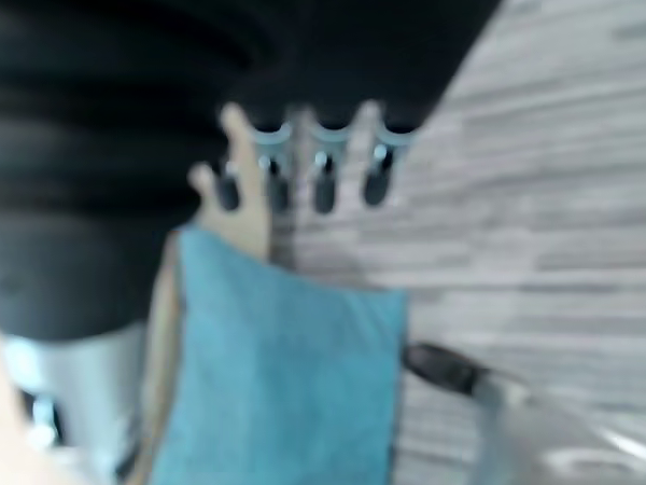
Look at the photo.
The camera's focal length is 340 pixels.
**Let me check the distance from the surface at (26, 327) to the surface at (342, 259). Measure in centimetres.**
65.7 cm

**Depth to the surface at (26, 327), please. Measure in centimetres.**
7.0 cm

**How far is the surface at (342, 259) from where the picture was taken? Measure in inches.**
28.3 in

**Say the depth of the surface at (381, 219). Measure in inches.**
28.2 in

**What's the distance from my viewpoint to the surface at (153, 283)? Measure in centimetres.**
8.1 cm

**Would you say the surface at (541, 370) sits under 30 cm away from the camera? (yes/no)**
no

